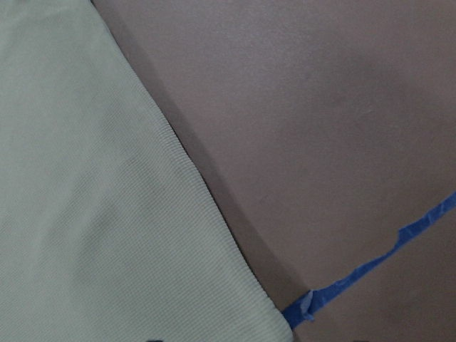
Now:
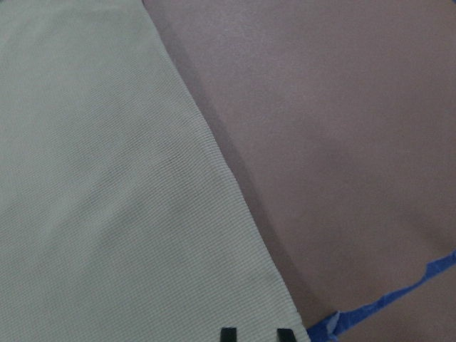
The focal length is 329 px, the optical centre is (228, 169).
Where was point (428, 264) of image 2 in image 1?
[400, 231]
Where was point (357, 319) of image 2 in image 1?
[331, 296]
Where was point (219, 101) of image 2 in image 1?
[174, 88]
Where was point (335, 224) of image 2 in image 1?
[300, 200]
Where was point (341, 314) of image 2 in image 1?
[314, 292]
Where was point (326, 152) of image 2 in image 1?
[285, 124]
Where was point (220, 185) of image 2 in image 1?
[183, 176]
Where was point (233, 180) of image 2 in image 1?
[194, 169]
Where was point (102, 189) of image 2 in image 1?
[79, 195]
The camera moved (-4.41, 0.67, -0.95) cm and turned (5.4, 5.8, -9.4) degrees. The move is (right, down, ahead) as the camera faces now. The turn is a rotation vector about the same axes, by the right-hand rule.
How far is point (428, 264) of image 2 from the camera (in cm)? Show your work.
Same point in image 1: (400, 231)
Lens distortion: small
With the camera's turn undone = (400, 231) rotated by (-5.4, -5.8, 9.4) degrees = (349, 284)
Shift in x = 349 - 428 = -79 px
Pixels from centre = 349 - 228 = 121 px
Depth = (focal length · move right - pixels from centre · move ahead) / shift = (329 · (-4.41) - 121 · (-0.95)) / (-79) = (-1450.89 - (-114.95)) / (-79) = -1335.94 / (-79) = 16.9 cm
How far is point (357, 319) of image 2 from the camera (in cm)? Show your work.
Same point in image 1: (331, 296)
Lens distortion: small
With the camera's turn undone = (331, 296) rotated by (-5.4, -5.8, 9.4) degrees = (274, 342)
Shift in x = 274 - 357 = -83 px
Pixels from centre = 274 - 228 = 46 px
Depth = (focal length · move right - pixels from centre · move ahead) / shift = (329 · (-4.41) - 46 · (-0.95)) / (-83) = (-1450.89 - (-43.7)) / (-83) = -1407.19 / (-83) = 17.0 cm
